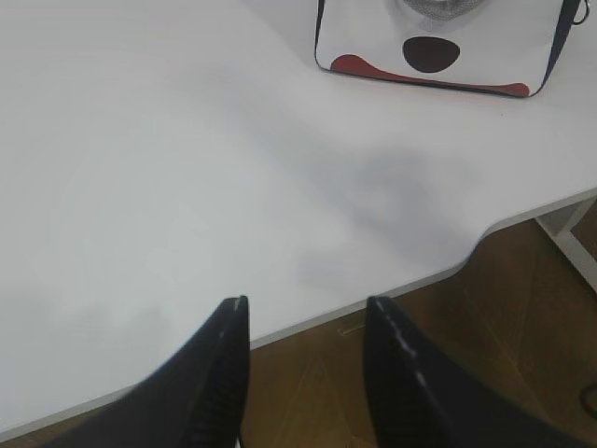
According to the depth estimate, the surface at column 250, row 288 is 0.36 meters from the camera.
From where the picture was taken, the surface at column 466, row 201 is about 0.41 meters away.
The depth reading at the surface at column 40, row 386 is 0.32 meters.
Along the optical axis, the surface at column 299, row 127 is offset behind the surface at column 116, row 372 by 0.14 meters.
